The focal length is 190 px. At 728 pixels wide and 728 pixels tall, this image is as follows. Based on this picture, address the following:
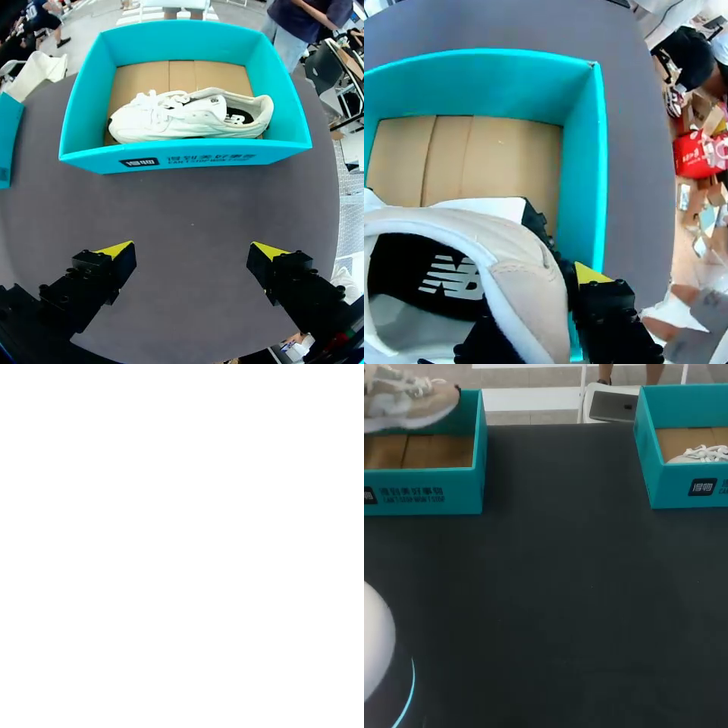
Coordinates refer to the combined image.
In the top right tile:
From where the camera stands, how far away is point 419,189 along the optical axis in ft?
0.809

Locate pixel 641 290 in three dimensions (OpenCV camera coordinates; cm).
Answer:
(17.1, 19.9, 27.6)

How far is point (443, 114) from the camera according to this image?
26.5 cm

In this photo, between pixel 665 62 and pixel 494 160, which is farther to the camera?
pixel 665 62

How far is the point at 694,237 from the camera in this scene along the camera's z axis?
1.181m

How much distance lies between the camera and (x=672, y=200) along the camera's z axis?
0.314 metres

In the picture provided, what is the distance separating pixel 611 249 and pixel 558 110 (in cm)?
23.0

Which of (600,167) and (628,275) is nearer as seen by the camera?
(600,167)

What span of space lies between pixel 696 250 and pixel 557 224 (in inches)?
63.10

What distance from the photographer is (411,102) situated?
0.726ft

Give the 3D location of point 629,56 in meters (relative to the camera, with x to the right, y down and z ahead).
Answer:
(0.197, -0.313, 0.362)

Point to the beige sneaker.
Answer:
(454,257)

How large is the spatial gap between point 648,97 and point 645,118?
0.203ft

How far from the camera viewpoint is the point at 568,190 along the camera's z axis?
0.758 feet

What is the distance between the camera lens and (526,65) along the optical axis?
0.562 ft

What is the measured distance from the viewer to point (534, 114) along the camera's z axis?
0.885 ft

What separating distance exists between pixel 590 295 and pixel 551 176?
212 millimetres

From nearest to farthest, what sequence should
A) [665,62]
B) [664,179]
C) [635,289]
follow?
[635,289] < [664,179] < [665,62]

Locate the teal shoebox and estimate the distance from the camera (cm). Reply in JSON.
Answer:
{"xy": [588, 176], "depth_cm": 16.7}
